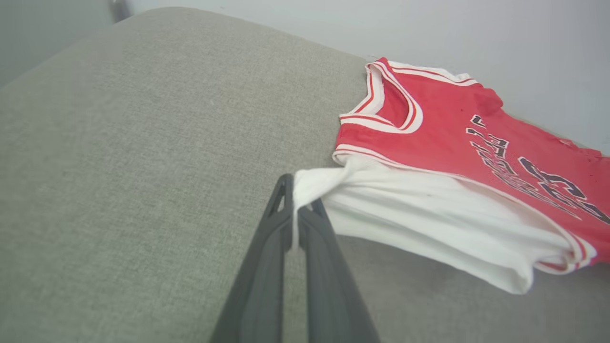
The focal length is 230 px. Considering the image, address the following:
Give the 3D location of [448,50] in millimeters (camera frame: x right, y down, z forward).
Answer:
(340, -264, 539)

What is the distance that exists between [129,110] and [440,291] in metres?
0.292

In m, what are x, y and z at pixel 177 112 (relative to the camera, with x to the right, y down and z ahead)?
(-0.115, -0.046, 0.212)

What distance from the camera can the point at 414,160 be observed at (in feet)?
0.693

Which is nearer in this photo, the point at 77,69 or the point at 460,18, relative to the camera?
the point at 77,69

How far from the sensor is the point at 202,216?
0.158 meters

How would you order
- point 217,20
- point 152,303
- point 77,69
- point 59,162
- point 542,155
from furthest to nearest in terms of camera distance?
point 217,20 → point 542,155 → point 77,69 → point 59,162 → point 152,303

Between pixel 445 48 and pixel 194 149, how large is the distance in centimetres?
60.6

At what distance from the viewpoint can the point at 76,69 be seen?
0.748 feet

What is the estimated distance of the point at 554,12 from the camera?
441mm

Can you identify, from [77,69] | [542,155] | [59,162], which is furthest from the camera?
[542,155]

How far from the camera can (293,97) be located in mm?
261

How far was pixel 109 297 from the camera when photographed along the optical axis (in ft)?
0.394

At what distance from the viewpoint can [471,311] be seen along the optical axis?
162 millimetres

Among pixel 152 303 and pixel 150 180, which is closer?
pixel 152 303

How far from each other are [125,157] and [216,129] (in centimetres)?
7.2

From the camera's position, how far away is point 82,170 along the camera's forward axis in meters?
0.160

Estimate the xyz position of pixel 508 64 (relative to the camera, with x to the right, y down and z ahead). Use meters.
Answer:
(0.484, -0.232, 0.531)

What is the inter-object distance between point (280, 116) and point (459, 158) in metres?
0.185

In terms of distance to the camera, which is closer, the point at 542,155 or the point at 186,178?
the point at 186,178

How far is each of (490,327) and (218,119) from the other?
0.271m

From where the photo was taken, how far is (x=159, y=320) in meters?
0.119
